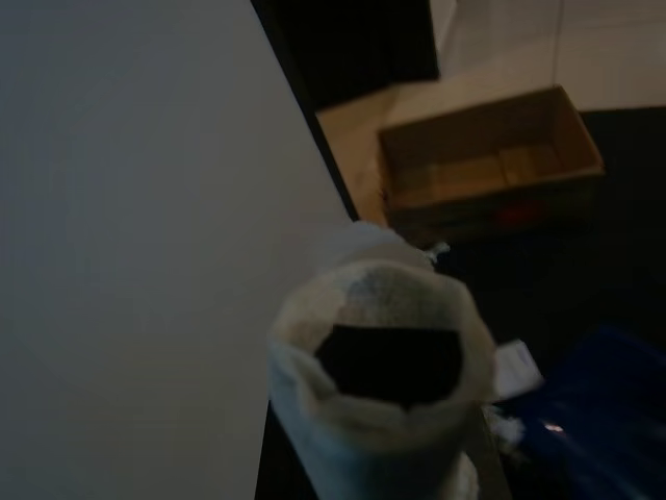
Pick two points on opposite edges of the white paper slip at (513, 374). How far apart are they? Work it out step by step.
True size ~ 9.0 cm
Edge pixels: (502, 346), (521, 392)
Size in pixels = sqrt((521 - 502)**2 + (392 - 346)**2) = 50 px
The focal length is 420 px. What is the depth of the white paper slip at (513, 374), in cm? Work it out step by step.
Distance = focal length * true size / size in pixels = 420 * 9.0 / 50 = 75.6 cm
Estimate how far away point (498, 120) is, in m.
1.049
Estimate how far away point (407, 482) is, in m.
0.113
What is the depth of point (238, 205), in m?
0.545
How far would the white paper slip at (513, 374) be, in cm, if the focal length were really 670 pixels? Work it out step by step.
Distance = focal length * true size / size in pixels = 670 * 9.0 / 50 = 120.6 cm
